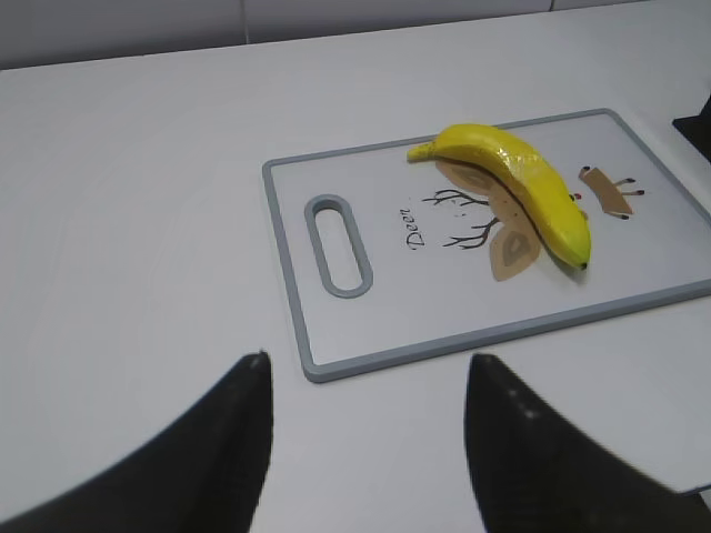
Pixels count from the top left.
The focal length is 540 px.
From the camera, how far is the spot at <410, 335> in cm? -> 39.3
camera to the spot at <630, 52> longer than camera to the spot at <350, 213>? True or false? -> true
Depth estimate for the spot at <252, 319>, please. Measure in cm. -> 40.6
Has the spot at <148, 258> got more than 80 cm of space between it and the camera? True or false? -> false
How far does the spot at <237, 343> sit from the spot at <630, 52> in cm? -> 55.6
distance camera the spot at <579, 380>
Measure in cm. -> 37.6
How far from the camera would you say the spot at <237, 343> is in cm? -> 39.3
